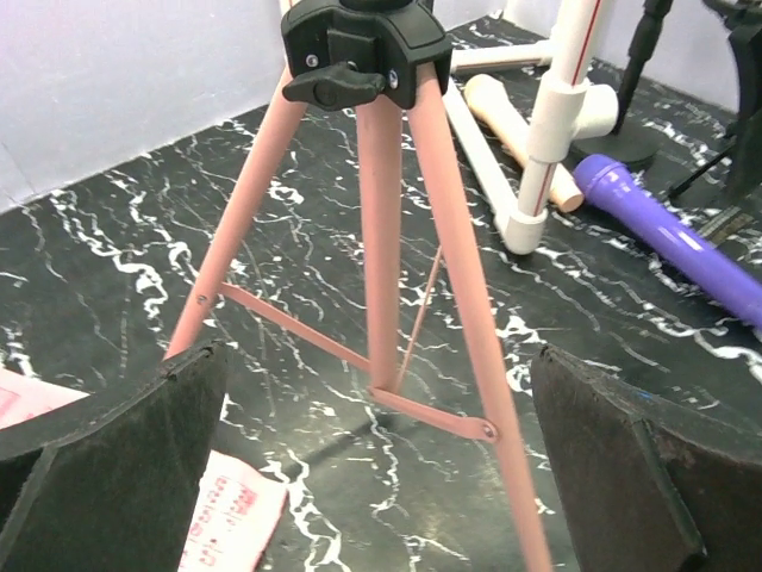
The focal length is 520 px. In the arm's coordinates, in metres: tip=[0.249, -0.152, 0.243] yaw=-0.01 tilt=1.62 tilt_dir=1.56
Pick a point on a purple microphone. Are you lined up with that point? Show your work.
Purple microphone: pixel (604, 179)
Where the gripper would land if lowered vertically: (384, 568)
Offset right in the image ~ 0.218 m
Offset up in the image ~ 0.340 m
Image right, in the arm's axes = (cos(yaw), sin(yaw)) = (cos(-0.01), sin(-0.01)) = (1.000, -0.010)
Image up, in the arm's axes = (-sin(yaw), cos(yaw)) = (0.010, 1.000)
Move = offset right * image right + offset up * image up = 0.218 * (1.000, -0.010) + 0.340 * (0.010, 1.000) = (0.221, 0.338) m
Goal = tip + move = (0.249, -0.152) + (0.221, 0.338) = (0.470, 0.186) m
Distance to move = sqrt(0.221**2 + 0.338**2) = 0.404 m
Lined up (within 0.02 m)? 0.404 >= 0.02, so no
